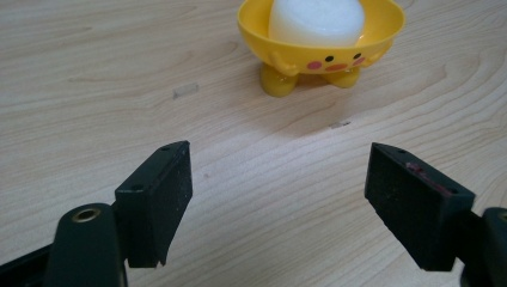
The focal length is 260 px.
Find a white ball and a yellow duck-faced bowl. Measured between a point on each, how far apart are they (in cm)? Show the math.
White ball: pixel (315, 20), depth ≈ 16.6 cm
Yellow duck-faced bowl: pixel (323, 56), depth ≈ 17.0 cm
Difference in the image plane ≈ 2.3 cm
Depth difference = 17.0 - 16.6 = 0.4 cm
Total distance = sqrt(difference in the image plane^2 + depth difference^2) = sqrt(2.3^2 + 0.4^2) = 2.3 cm
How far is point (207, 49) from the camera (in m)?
0.23
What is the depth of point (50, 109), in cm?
18.6
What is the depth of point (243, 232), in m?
0.16
